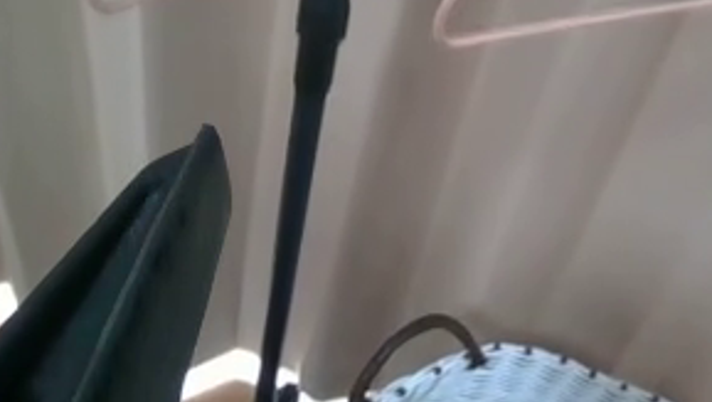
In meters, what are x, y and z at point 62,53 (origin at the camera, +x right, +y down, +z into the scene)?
(-0.296, -0.152, 0.866)

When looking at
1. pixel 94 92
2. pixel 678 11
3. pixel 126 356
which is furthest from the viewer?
pixel 94 92

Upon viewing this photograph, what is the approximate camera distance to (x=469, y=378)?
0.795 m

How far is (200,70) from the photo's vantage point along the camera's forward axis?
0.867m

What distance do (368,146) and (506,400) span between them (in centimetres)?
31.1

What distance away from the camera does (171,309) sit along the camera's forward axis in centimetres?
16.8

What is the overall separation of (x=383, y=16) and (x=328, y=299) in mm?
460

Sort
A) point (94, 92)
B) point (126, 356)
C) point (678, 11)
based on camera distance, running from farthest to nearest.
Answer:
point (94, 92) → point (678, 11) → point (126, 356)

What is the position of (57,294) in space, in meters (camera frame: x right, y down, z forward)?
(-0.052, 0.016, 0.149)

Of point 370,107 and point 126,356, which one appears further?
point 370,107

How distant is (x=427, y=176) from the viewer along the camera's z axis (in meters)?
0.892

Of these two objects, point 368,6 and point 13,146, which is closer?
point 368,6

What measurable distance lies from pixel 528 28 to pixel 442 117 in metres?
0.149

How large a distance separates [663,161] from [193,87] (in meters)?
0.507

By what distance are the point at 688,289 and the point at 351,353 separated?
476 mm

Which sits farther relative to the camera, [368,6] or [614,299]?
[614,299]

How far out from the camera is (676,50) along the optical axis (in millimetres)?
716

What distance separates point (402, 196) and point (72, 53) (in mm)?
376

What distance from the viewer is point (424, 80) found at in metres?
0.801

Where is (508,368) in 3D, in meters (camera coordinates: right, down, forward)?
(0.155, 0.169, 0.795)

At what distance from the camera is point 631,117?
2.564ft

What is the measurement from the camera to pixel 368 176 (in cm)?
91.5

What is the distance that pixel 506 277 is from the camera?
39.00 inches
